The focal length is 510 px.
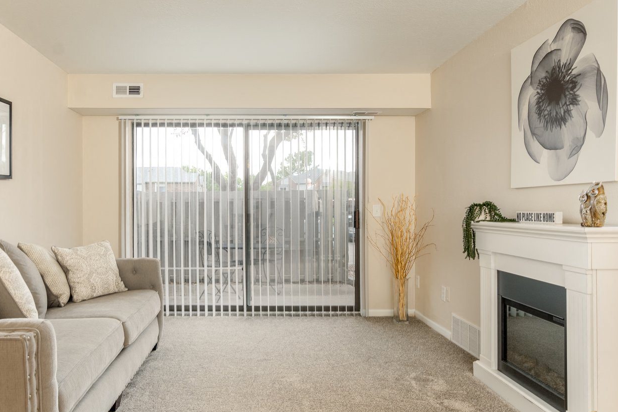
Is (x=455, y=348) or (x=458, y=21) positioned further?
(x=455, y=348)

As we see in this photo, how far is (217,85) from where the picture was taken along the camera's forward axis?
500cm

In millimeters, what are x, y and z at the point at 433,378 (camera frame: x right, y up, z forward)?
(824, -1165, 3628)

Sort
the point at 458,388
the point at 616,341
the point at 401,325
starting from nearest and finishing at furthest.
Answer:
the point at 616,341, the point at 458,388, the point at 401,325

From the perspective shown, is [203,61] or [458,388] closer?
[458,388]

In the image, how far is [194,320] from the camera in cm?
513

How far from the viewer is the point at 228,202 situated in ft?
17.8

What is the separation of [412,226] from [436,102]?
4.27ft

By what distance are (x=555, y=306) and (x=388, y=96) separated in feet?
9.46

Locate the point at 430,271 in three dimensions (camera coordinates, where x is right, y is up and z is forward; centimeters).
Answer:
(116, -64, 524)

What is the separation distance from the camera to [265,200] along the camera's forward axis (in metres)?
5.48

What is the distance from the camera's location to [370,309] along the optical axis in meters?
5.62

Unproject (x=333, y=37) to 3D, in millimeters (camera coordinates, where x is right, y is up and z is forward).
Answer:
(173, 1292, 3945)

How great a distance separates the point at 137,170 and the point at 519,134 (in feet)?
12.1

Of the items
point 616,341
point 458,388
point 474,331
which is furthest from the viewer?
point 474,331

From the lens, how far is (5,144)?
340 cm

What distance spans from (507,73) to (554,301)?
1.61 metres

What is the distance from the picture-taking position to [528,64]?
11.0ft

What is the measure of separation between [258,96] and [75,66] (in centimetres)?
176

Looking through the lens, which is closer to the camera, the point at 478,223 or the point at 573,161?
the point at 573,161

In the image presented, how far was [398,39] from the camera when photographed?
4091 mm

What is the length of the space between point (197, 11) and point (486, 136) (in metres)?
2.29

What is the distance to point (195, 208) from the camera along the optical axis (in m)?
5.38
